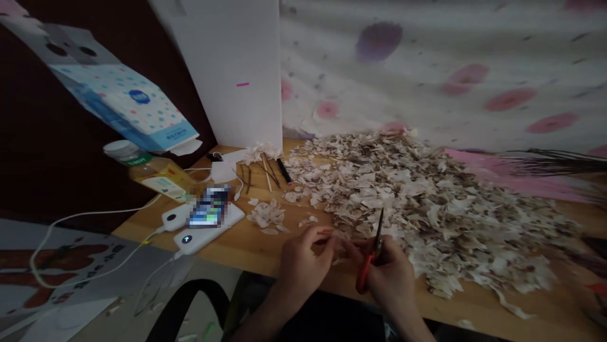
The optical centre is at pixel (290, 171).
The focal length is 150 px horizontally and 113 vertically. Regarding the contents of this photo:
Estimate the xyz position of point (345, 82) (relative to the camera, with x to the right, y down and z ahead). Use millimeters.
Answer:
(158, -339, 427)

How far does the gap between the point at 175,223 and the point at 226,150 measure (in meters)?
0.37

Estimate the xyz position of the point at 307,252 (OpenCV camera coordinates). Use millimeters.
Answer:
(25, 151, 212)

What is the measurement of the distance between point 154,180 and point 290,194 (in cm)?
31.3

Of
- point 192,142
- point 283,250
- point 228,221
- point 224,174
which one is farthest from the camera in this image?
point 224,174

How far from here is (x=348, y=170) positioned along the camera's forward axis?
0.47 m

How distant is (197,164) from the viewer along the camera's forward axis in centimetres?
54.8

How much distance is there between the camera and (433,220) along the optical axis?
312 mm

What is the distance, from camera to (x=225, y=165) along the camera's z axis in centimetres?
52.8

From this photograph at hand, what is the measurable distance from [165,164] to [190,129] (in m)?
0.15

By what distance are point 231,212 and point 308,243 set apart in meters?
0.25

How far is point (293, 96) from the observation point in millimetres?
495

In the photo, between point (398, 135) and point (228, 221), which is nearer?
point (228, 221)

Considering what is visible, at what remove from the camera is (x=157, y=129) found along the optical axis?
33.5 centimetres

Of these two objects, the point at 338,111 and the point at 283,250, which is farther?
the point at 338,111

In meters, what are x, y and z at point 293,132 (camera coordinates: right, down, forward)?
(0.013, -0.216, 0.618)

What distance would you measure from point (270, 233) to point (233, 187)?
0.21m

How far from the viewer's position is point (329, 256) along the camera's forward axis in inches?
8.76

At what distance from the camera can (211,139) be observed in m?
0.61

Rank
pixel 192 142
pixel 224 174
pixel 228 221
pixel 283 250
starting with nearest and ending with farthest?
pixel 283 250 → pixel 228 221 → pixel 192 142 → pixel 224 174

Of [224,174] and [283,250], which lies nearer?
[283,250]

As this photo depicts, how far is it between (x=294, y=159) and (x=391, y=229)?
1.220 feet

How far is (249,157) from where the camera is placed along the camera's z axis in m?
0.50
